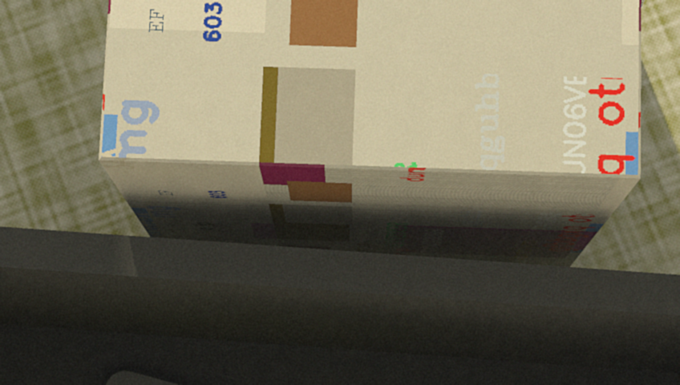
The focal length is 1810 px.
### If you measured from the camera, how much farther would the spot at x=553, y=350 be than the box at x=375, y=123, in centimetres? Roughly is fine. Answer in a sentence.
The extra depth of the spot at x=553, y=350 over the box at x=375, y=123 is 15 cm.

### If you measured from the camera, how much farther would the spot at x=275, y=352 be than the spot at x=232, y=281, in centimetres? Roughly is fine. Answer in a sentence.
The extra depth of the spot at x=275, y=352 over the spot at x=232, y=281 is 16 cm.

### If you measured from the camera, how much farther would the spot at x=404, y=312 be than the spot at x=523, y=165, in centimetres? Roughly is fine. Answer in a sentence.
The extra depth of the spot at x=404, y=312 over the spot at x=523, y=165 is 8 cm.

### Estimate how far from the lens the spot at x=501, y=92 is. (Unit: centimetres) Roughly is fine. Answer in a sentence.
Looking through the camera, the spot at x=501, y=92 is about 51 cm away.

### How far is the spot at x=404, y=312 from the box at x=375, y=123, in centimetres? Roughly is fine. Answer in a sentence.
The segment joining the spot at x=404, y=312 and the box at x=375, y=123 has a length of 9 cm.

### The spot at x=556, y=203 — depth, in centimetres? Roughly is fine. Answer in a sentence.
The camera sees the spot at x=556, y=203 at a depth of 54 cm.

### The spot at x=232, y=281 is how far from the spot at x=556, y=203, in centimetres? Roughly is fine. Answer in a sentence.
The estimated distance from the spot at x=232, y=281 to the spot at x=556, y=203 is 10 cm.

